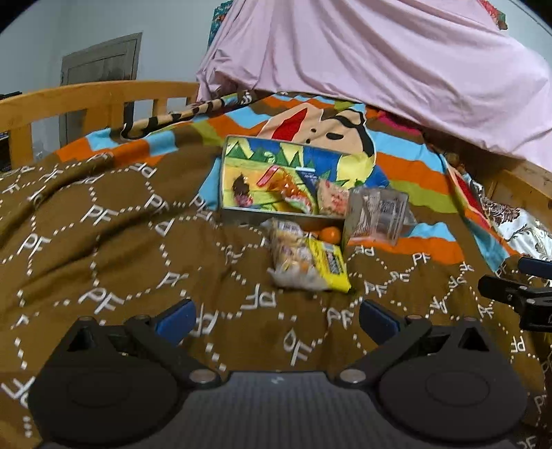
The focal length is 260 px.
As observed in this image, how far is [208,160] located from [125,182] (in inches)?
7.11

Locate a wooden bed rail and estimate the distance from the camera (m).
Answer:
[86, 100], 0.349 m

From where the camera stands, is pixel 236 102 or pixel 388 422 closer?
pixel 388 422

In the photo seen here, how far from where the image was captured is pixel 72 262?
173 mm

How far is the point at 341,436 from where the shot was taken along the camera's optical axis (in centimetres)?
3.9

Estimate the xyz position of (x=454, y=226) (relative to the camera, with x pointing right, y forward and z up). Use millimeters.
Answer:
(382, 456, 29)

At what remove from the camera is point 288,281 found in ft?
0.76

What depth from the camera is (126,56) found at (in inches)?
40.67

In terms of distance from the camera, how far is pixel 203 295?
0.667 feet

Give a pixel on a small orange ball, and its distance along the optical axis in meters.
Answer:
(328, 235), 0.363 meters

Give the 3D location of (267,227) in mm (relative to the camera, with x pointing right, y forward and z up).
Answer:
(-14, 351, 17)

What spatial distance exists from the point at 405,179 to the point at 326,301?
46.1 cm

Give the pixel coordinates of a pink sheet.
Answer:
[380,62]

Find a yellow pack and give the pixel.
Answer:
[328,264]

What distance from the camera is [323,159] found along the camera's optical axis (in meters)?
0.57

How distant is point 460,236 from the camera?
0.42 metres

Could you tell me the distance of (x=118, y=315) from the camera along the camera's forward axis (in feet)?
0.56

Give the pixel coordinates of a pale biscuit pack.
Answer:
(293, 256)

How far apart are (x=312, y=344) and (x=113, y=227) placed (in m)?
0.22

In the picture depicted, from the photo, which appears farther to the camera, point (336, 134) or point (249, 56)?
point (249, 56)

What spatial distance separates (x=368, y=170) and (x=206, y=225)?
43.4 centimetres

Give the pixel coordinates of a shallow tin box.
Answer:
(228,180)

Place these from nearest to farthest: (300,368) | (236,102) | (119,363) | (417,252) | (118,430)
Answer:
(118,430) < (119,363) < (300,368) < (417,252) < (236,102)
